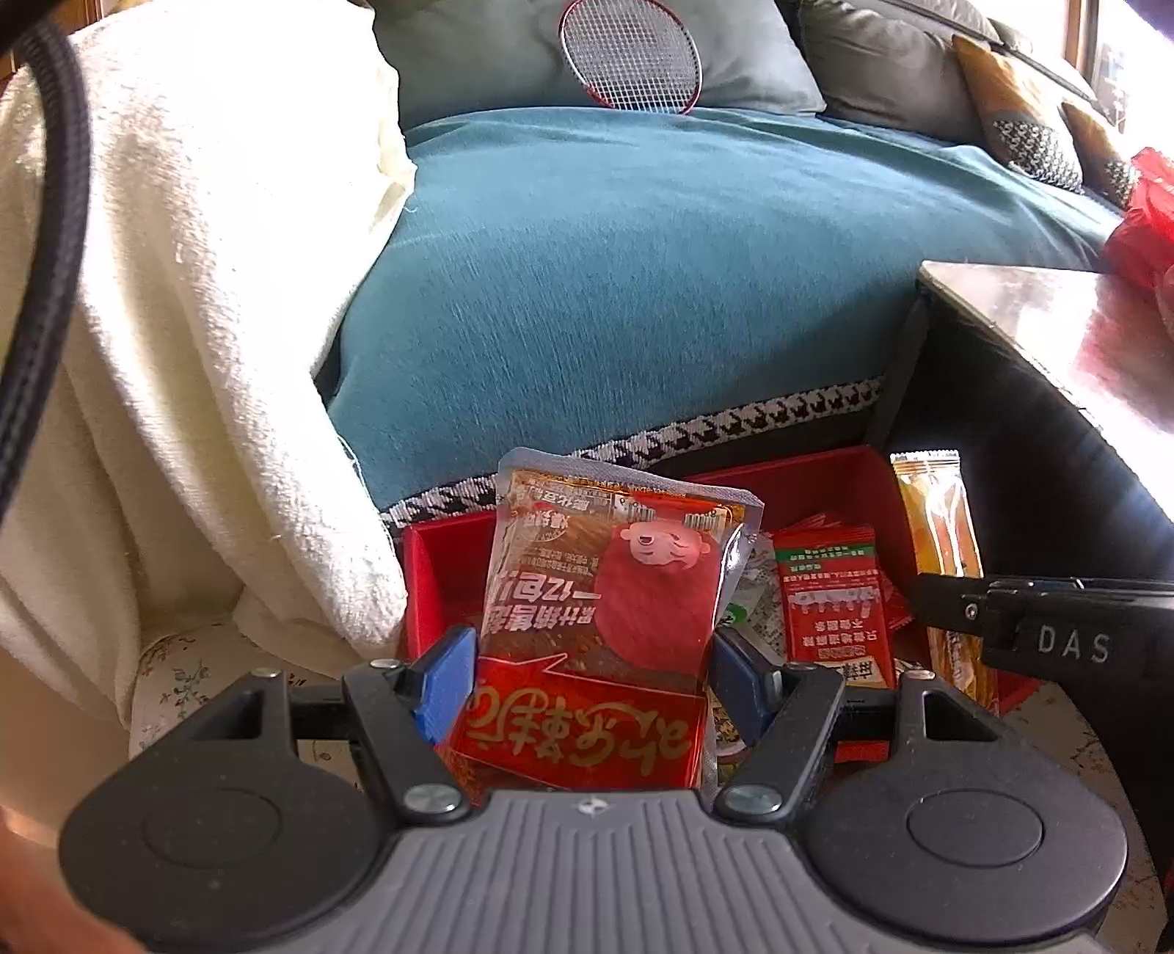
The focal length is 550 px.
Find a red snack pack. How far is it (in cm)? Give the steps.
Position in the image: (613, 595)
Edge pixels: (485, 606), (708, 650)
Size in pixels = √((708 - 485)² + (650 - 606)²) = 227 px
True size ≈ 6.1 cm
Depth = focal length × true size / size in pixels = 550 × 6.1 / 227 = 14.8 cm
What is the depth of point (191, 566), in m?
0.26
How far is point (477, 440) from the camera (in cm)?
24.6
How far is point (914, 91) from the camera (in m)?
0.69
